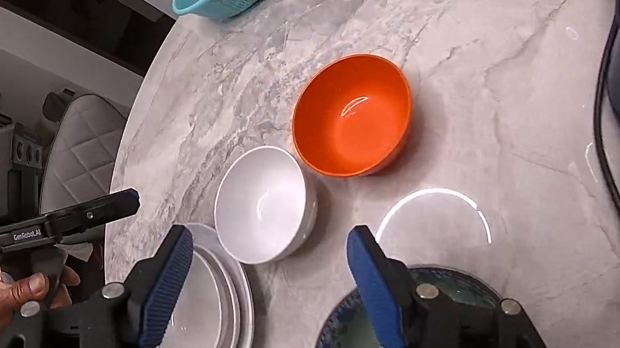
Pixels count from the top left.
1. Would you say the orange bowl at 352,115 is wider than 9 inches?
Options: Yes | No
No
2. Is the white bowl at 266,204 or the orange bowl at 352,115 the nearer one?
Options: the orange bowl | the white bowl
the orange bowl
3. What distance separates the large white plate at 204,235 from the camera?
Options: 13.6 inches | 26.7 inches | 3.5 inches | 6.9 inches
13.6 inches
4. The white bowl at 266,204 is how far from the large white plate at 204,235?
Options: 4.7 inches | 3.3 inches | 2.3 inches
3.3 inches
